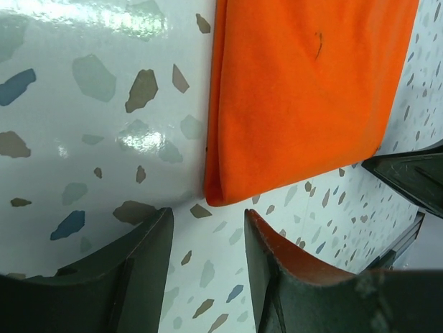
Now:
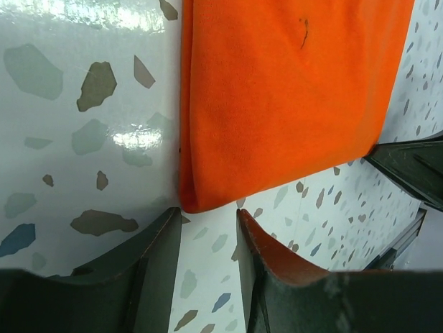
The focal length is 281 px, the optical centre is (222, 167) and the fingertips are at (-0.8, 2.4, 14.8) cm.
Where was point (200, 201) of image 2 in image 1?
[225, 195]
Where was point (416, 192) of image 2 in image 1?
[417, 201]
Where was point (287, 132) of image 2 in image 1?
[302, 134]
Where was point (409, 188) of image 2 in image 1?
[411, 197]
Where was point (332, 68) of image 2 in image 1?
[342, 77]
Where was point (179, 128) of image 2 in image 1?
[207, 129]
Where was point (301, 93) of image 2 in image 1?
[315, 99]
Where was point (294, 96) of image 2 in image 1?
[309, 101]
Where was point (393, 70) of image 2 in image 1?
[395, 79]
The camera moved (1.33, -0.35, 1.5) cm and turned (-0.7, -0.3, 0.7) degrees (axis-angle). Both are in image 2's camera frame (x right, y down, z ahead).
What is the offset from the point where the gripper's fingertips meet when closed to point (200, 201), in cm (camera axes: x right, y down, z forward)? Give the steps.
Same point in image 1: (225, 195)
Lens distortion: small
Without the rotation = (225, 195) rotated by (0.7, 0.3, -0.7) degrees = (227, 191)
Parallax in x = 227 - 200 = 27 px
Pixels from centre = 227 - 222 = 5 px
Depth = (focal length × move right - pixels from centre × move ahead) / parallax = (281 × 1.33 - 5 × 1.5) / 27 = (373.73 - 7.5) / 27 = 366.23 / 27 = 13.6 cm
Right of the camera = (x - centre x) × depth / focal length = (200 - 222) × 13.6 / 281 = -1.1 cm
Down from the camera = (y - centre y) × depth / focal length = (201 - 167) × 13.6 / 281 = 1.6 cm
From the fingertips = (right, down, depth) - fingertips = (-1.1, 1.6, 13.6) - (-0.8, 2.4, 14.8) = (-0.3, -0.8, -1.2) cm
Is that point where the fingertips would close? maybe
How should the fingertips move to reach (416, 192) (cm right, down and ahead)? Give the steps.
Same point in image 1: (417, 201)
Lens distortion: small
Without the rotation = (417, 201) rotated by (0.7, 0.3, -0.7) degrees = (419, 195)
Parallax in x = 419 - 416 = 3 px, too small to triangulate
Depth ≈ 29.0 cm
Right of the camera ≈ 20.2 cm
Down from the camera ≈ 2.6 cm
From the fingertips = (right, down, depth) - fingertips = (20.2, 2.6, 29.0) - (-0.8, 2.4, 14.8) = (21.0, 0.2, 14.2) cm
Is that point where the fingertips would close? no
